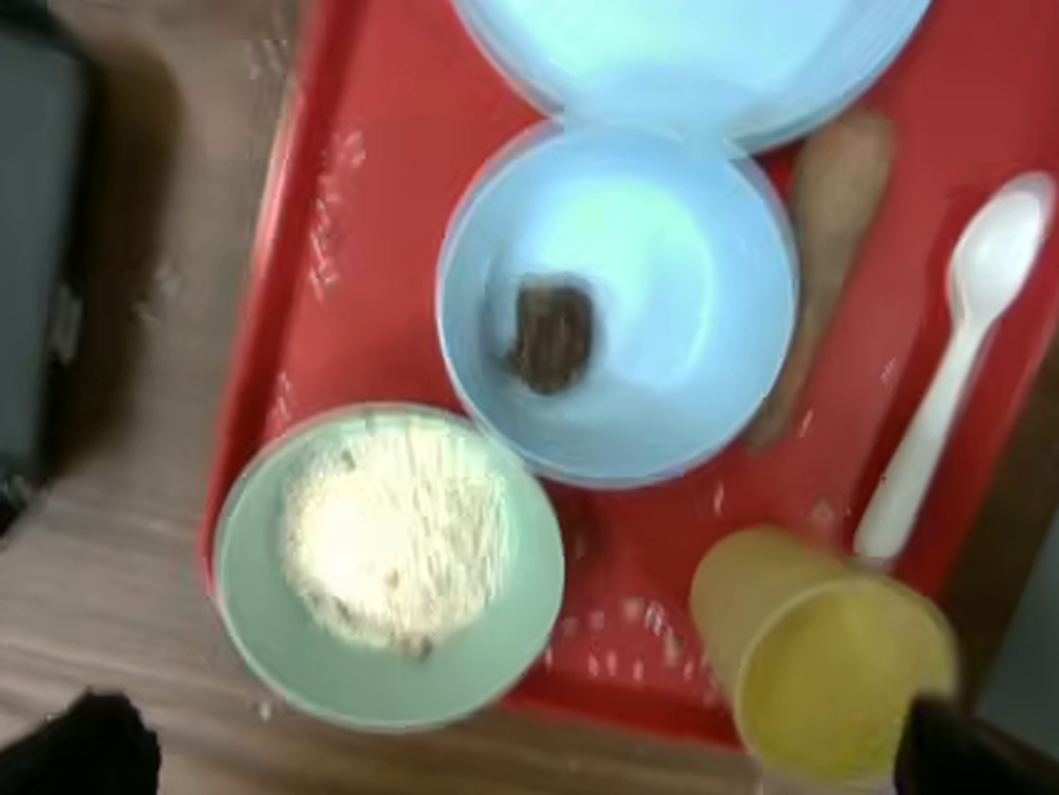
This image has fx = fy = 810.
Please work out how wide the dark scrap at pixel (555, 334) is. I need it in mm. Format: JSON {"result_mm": 28}
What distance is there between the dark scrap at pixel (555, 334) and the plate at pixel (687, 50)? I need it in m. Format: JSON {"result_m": 0.112}
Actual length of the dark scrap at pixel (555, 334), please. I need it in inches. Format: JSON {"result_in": 1.6}
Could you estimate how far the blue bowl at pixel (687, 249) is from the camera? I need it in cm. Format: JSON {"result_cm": 29.3}
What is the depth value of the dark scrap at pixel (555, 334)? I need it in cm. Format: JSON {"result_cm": 29.1}
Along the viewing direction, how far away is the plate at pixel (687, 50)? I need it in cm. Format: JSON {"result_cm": 28.7}
